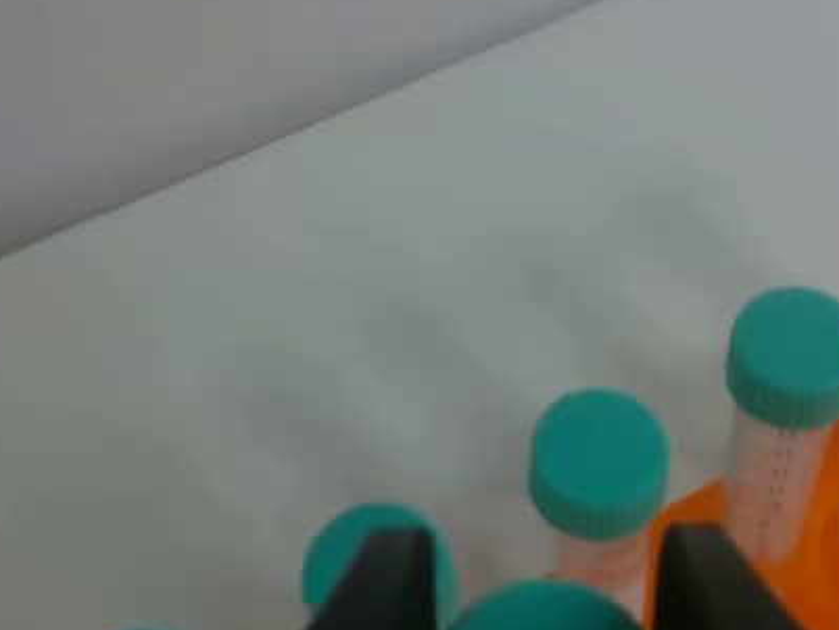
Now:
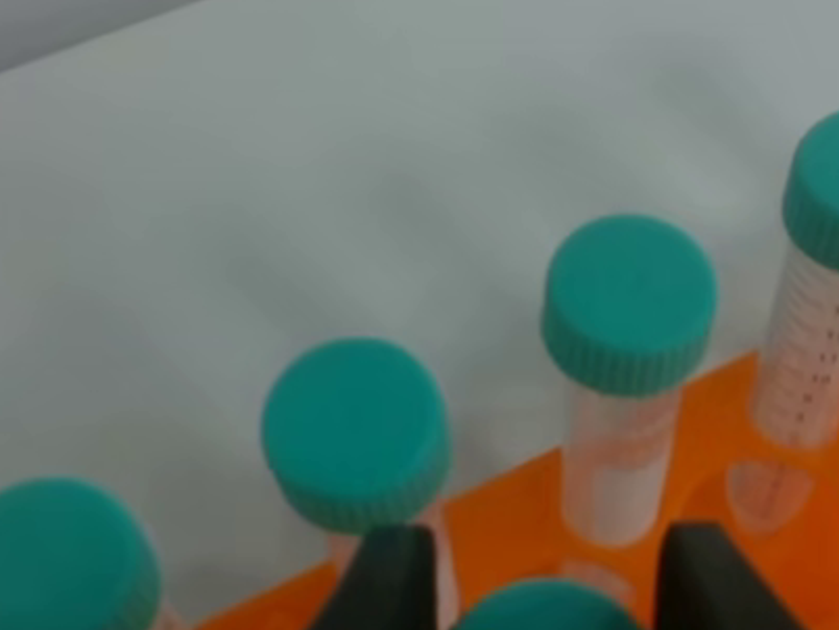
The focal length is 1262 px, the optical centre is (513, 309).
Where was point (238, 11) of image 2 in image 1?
[264, 173]
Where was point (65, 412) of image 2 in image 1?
[125, 548]
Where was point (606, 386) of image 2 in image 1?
[583, 533]
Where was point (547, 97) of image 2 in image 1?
[540, 239]
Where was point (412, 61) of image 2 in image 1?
[419, 212]
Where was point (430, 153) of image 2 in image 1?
[438, 296]
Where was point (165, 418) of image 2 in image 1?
[213, 550]
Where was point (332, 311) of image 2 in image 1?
[356, 446]
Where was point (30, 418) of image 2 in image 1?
[94, 556]
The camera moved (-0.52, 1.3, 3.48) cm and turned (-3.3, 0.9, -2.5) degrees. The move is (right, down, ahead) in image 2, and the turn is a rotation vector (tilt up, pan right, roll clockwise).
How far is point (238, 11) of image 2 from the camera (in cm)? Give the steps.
Match in image 1: (264, 173)
Lens distortion: small
Corrected for the turn = (264, 173) rotated by (3.3, -0.9, 2.5) degrees = (249, 87)
Parallax in y = 87 - 11 = 76 px
Pixels from centre = 87 - 309 = -222 px
Depth = (focal length * move down - pixels from centre * move ahead) / parallax = (1262 * 1.3 - (-222) * 3.48) / 76 = (1640.6 - (-772.56)) / 76 = 2413.16 / 76 = 31.8 cm
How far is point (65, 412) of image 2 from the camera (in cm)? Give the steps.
Match in image 1: (125, 548)
Lens distortion: small
Corrected for the turn = (125, 548) rotated by (3.3, -0.9, 2.5) degrees = (98, 457)
Parallax in y = 457 - 412 = 45 px
Pixels from centre = 457 - 309 = 148 px
Depth = (focal length * move down - pixels from centre * move ahead) / parallax = (1262 * 1.3 - 148 * 3.48) / 45 = (1640.6 - 515.04) / 45 = 1125.56 / 45 = 25.0 cm
